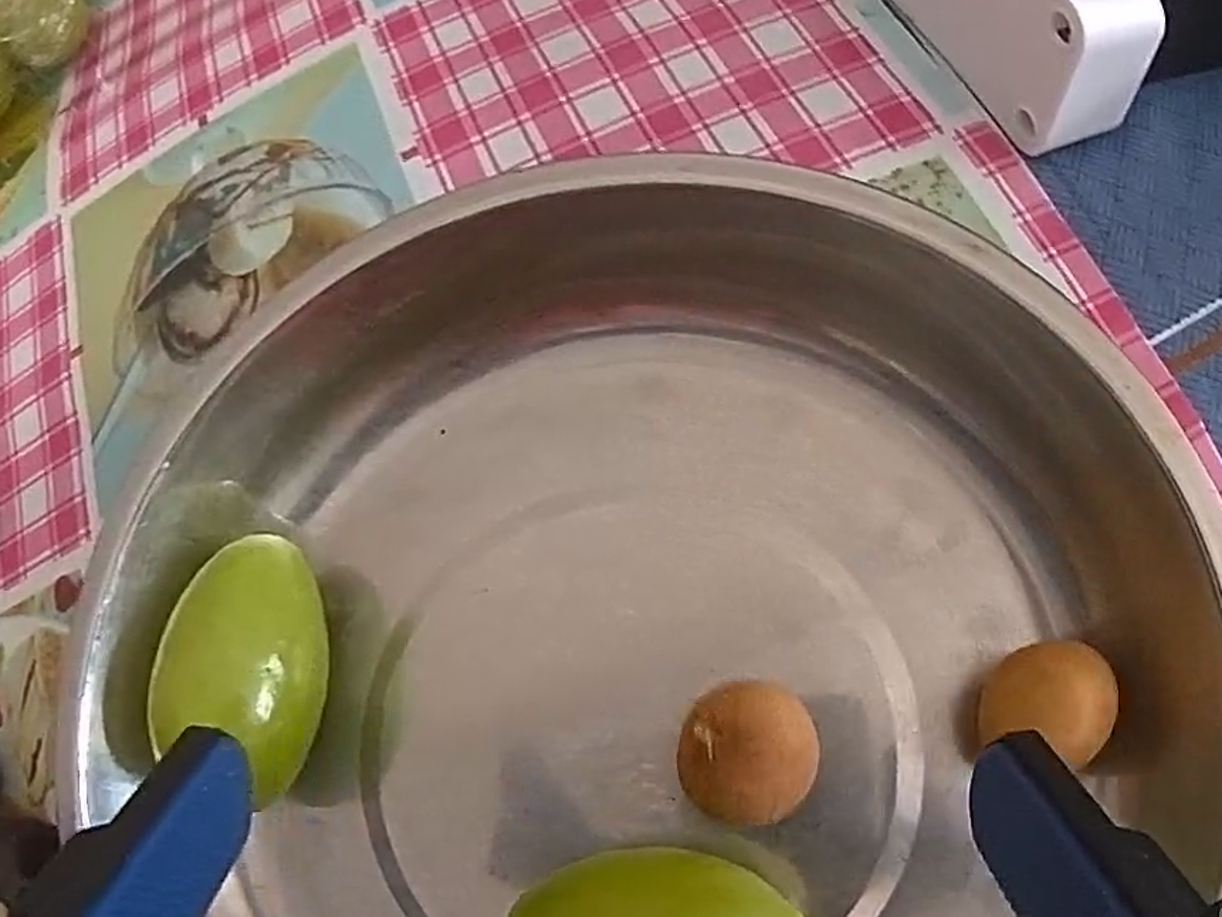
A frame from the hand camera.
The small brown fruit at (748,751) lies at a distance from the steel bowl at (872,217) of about 10 centimeters.
